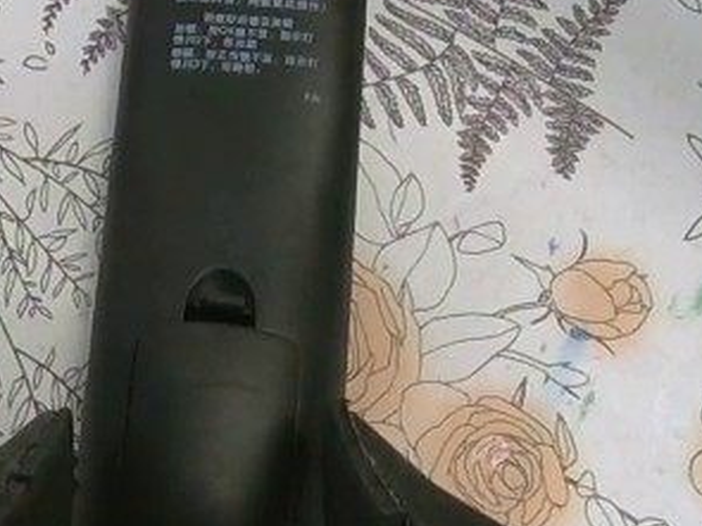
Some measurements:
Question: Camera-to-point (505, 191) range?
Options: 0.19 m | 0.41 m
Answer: 0.19 m

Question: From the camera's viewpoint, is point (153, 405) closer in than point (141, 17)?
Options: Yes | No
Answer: Yes

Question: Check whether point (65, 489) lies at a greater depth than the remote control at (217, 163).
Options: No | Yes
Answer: No

